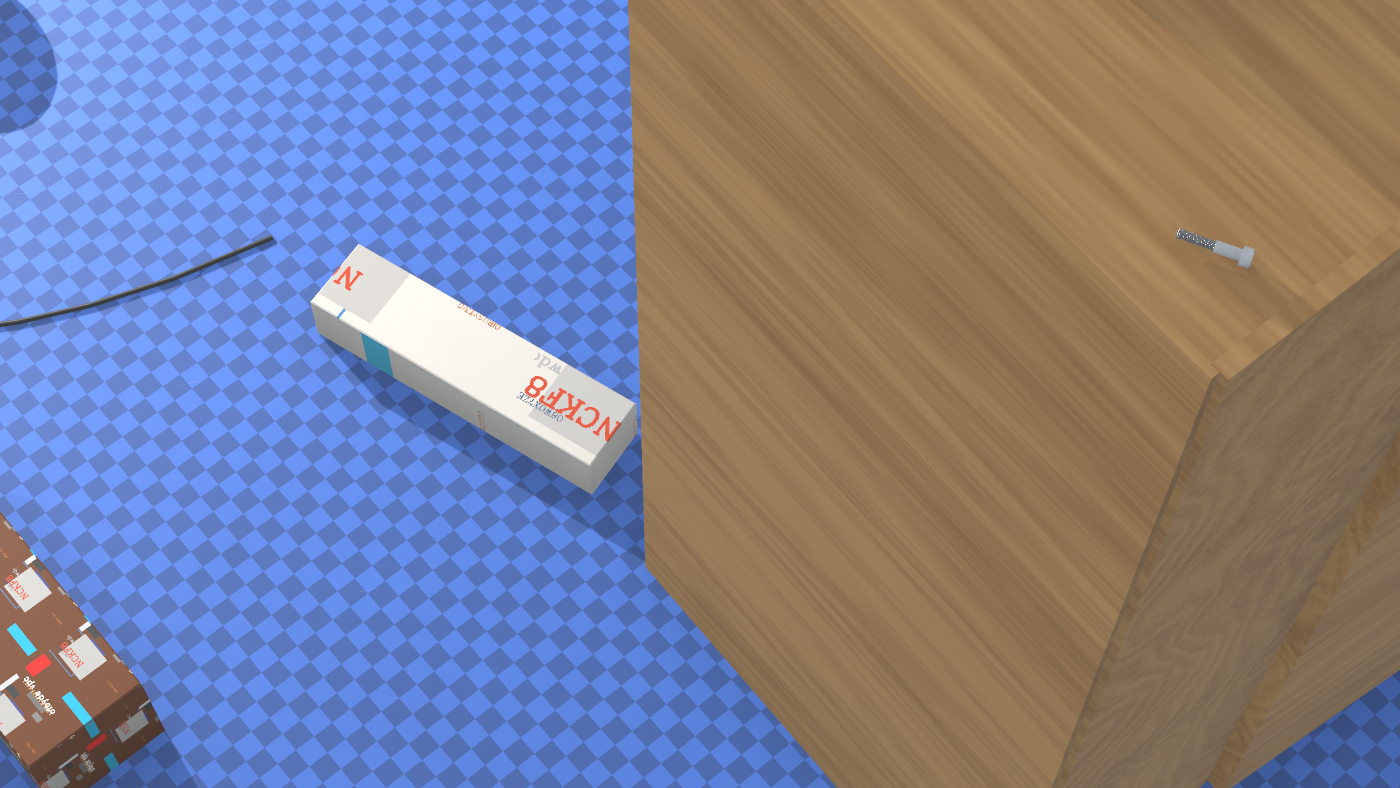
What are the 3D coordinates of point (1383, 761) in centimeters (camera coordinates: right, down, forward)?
(36.9, 19.8, 136.2)

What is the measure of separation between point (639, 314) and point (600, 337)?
32.4cm

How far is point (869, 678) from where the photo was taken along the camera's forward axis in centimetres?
119.5

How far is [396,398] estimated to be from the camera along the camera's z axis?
4.797 ft

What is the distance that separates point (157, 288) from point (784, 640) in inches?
18.34

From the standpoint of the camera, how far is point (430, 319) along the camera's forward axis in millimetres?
1444

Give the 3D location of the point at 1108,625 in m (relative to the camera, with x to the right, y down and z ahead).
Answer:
(0.149, 0.085, 0.923)

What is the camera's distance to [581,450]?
140.5cm

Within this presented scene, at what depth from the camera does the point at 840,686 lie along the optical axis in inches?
48.85

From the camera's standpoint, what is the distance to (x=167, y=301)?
1492 mm

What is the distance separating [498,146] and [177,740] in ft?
1.364

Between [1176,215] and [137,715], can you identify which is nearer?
[1176,215]

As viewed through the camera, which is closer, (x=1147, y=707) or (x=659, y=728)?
(x=1147, y=707)

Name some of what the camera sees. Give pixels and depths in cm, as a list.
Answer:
- bolt (1219, 247): 76.7 cm

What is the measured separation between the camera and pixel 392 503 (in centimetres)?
143.1

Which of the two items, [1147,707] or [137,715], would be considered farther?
[137,715]

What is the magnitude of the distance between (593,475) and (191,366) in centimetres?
25.1

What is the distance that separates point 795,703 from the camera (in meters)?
1.324
